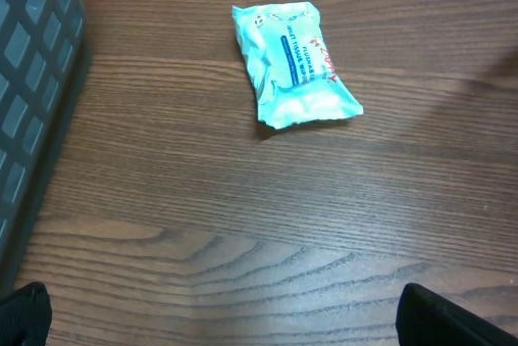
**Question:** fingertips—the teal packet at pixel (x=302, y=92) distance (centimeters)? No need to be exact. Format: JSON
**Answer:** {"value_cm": 20}

